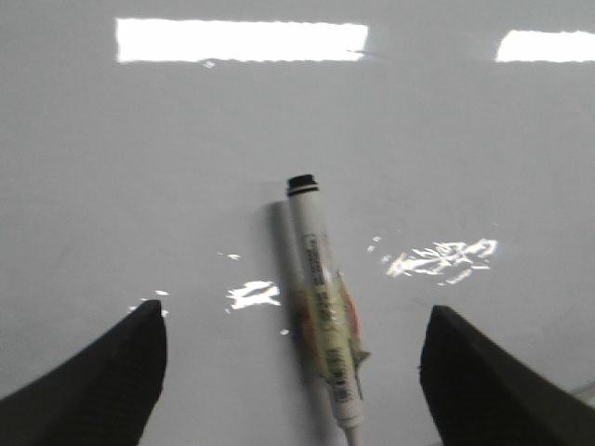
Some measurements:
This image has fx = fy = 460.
Tell me how far it is between pixel 556,268 and pixel 329,86. Use meters. 0.186 m
Can you tell how far pixel 329,86 is from the camera in meters? 0.247 m
which of pixel 447,231 and pixel 140,193 does the camera see from farther away pixel 447,231
Compute the depth of pixel 581,172 in camera coordinates. Use meters. 0.316 m
Estimate depth: pixel 556,268. Use meters. 0.294 m
Checking: how far is pixel 442,153 from my camera right now in meters? 0.270 m
